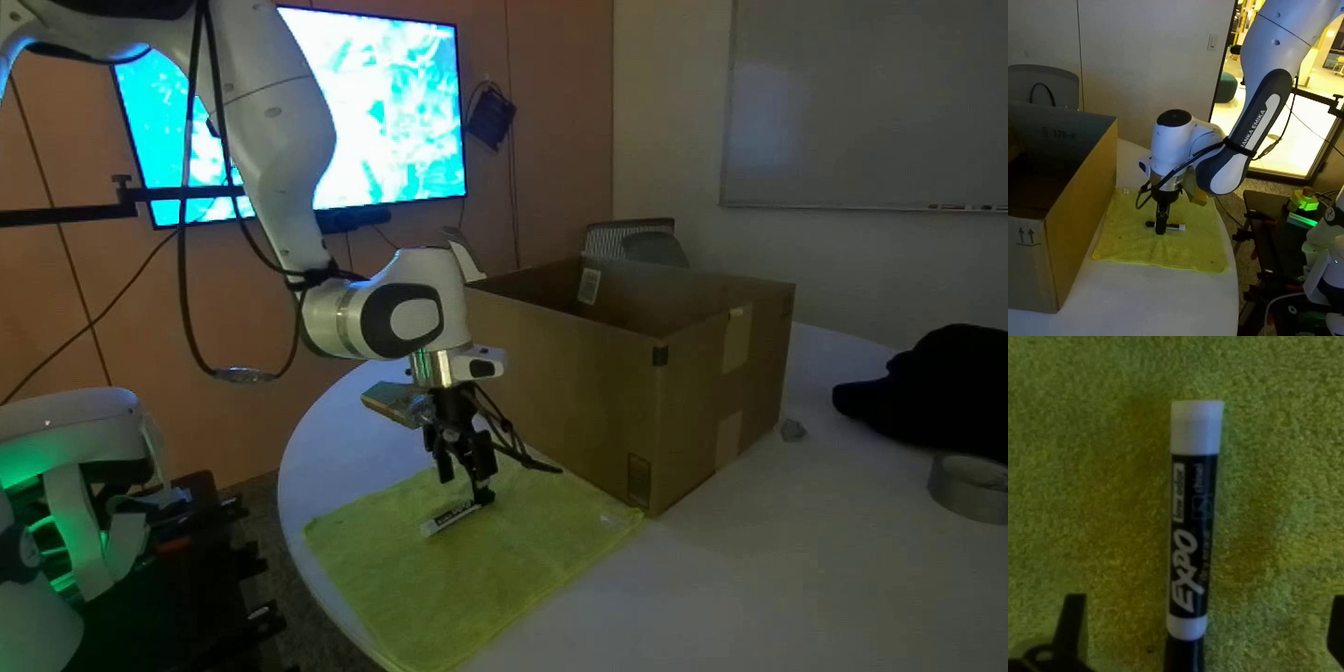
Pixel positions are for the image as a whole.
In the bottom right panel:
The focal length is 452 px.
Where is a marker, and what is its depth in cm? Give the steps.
Pixel: (1187, 538)
Opposite edges: (1169, 546), (1211, 548)
Size in the image = √((1211 - 1169)² + (548 - 546)²) = 42 px
True size ≈ 1.6 cm
Distance = focal length × true size / size in the image = 452 × 1.6 / 42 = 17.2 cm
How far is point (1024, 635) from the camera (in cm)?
22.1
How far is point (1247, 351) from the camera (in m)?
0.165
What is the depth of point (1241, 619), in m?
0.199
